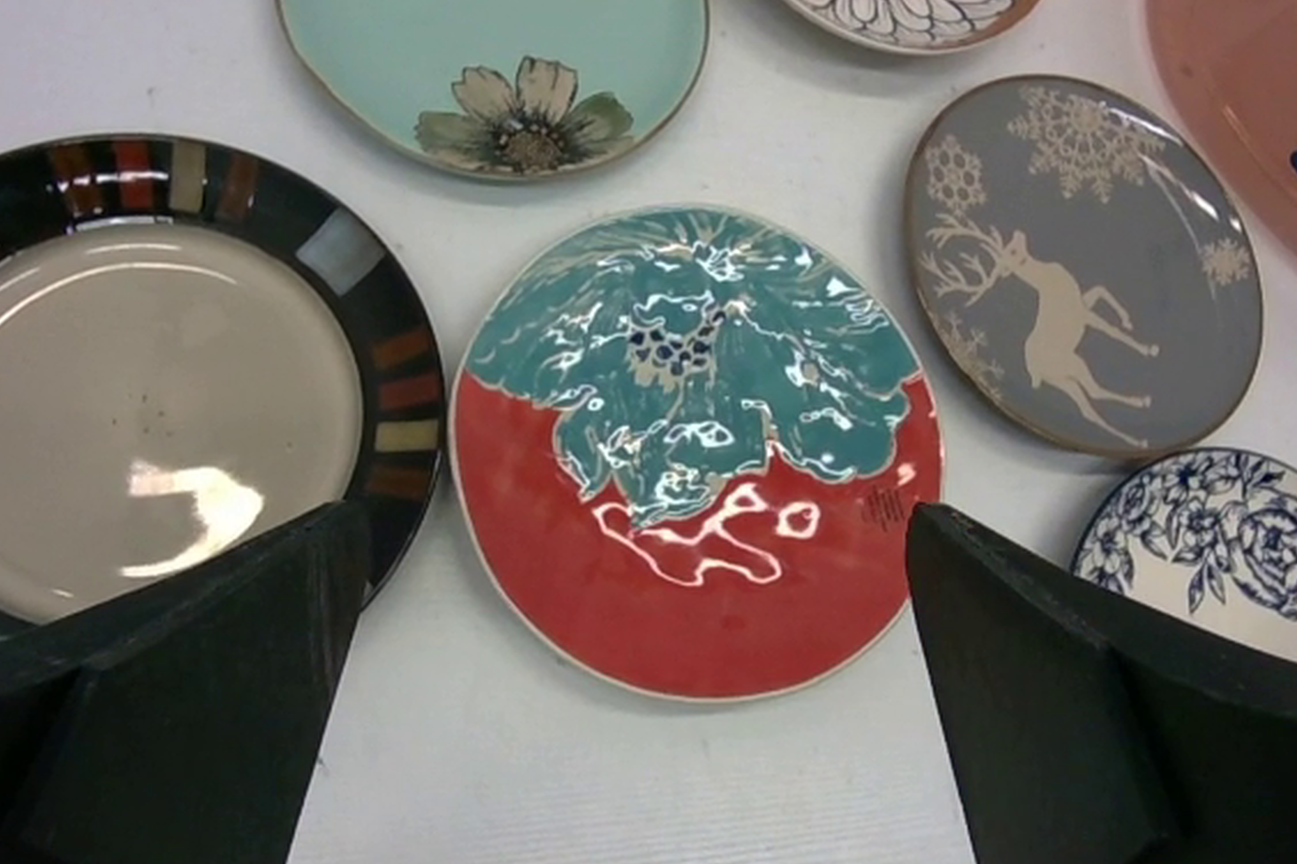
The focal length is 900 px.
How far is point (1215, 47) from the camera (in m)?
0.49
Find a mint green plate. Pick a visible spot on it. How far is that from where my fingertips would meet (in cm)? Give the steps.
Where the fingertips would meet: pixel (633, 522), depth ≈ 14.9 cm
Mint green plate: pixel (503, 12), depth ≈ 41.9 cm
Ahead = object depth − fingertip depth = 41.9 − 14.9 = 27.0 cm
Right of the fingertips ≈ -7.2 cm
Down from the fingertips ≈ -20.9 cm
Total distance = √(ahead² + right² + down²) = √(27.0² + (-7.2)² + (-20.9)²) = 34.9 cm
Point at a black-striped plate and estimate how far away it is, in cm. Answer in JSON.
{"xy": [21, 201], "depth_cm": 33.1}
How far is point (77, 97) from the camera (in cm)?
36.6
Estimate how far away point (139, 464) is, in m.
0.34
